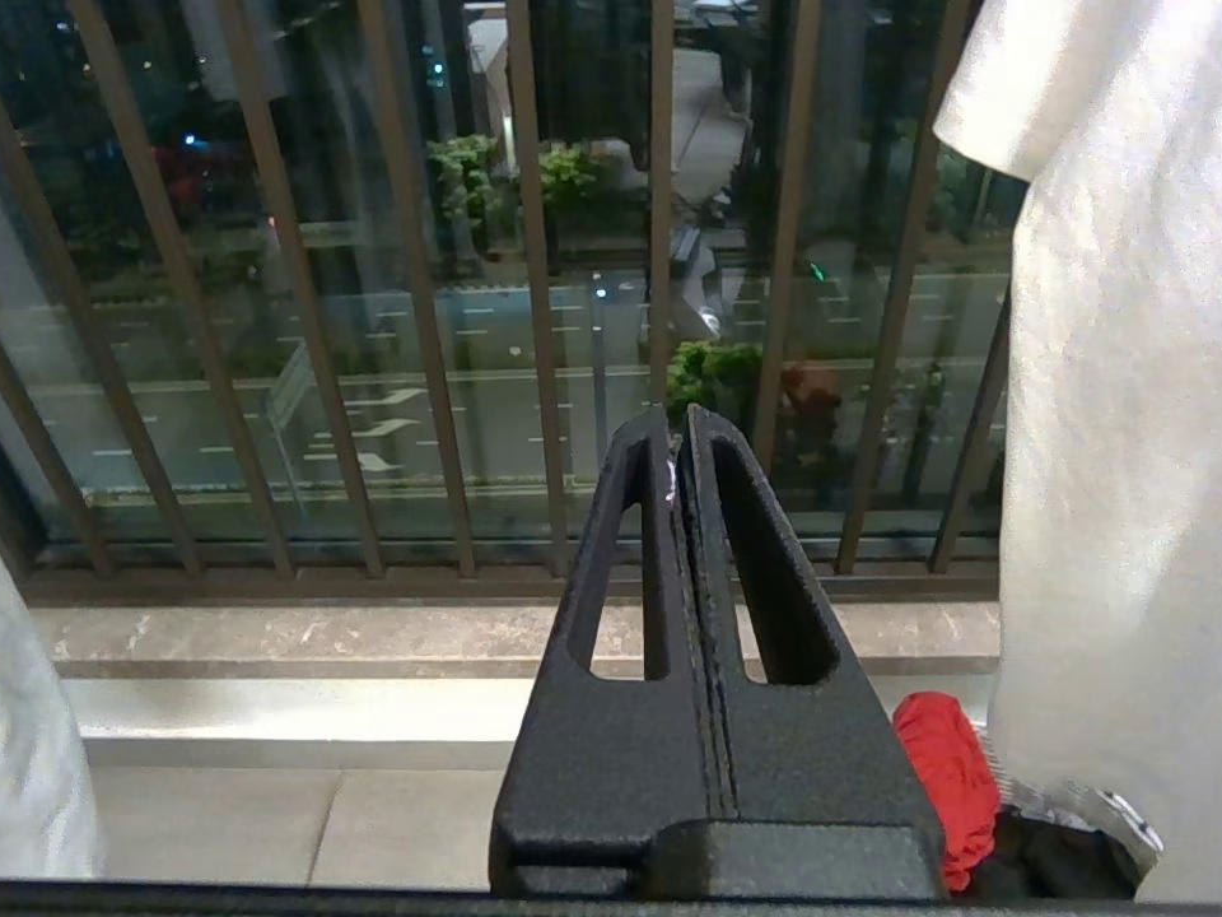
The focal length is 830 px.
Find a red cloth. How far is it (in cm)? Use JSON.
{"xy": [936, 734], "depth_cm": 85.6}
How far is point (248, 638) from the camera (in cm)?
115.0
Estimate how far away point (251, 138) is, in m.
0.869
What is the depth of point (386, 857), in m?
1.145
